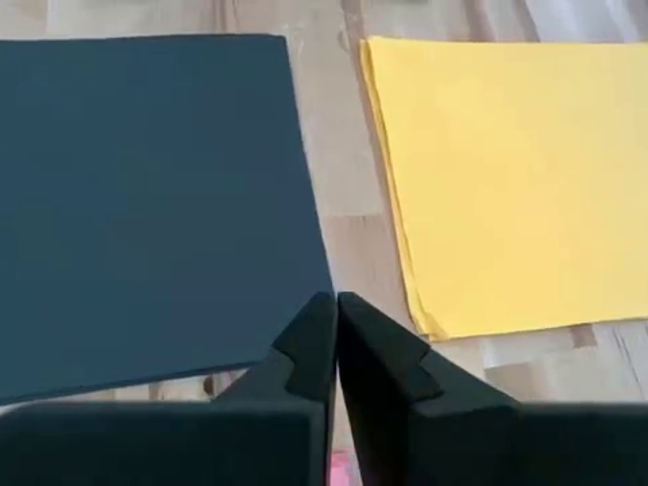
(1) The spot at [120, 246] is it farther from camera than the spot at [452, 243]?
Solution: No
(2) Which lies at a shorter distance from the camera: the yellow sheet located at [543, 176] or the spot at [371, 466]?
Solution: spot at [371, 466]
(3) What is the distance between the spot at [208, 101] and the spot at [312, 218], measured point to point? I need it in cm. Digits only.
Solution: 10.9
(4) How far does the spot at [68, 138] lie from the point of view of this shot? I need it in cm. Digits only.
Solution: 26.6
(5) does the spot at [585, 262] exceed 10 centimeters in distance from the camera
Solution: Yes
(6) Checking: how far is the spot at [312, 218] from my camera right now? I need it in cm. Digits only.
Solution: 28.4
(7) Based on this photo, what's the distance between the spot at [585, 262] and the yellow sheet located at [543, 176]? I need it in cm. Digits only.
Solution: 6.9
(8) How far does the camera sit from the spot at [208, 101]? I need it in cm. Digits only.
Solution: 29.7
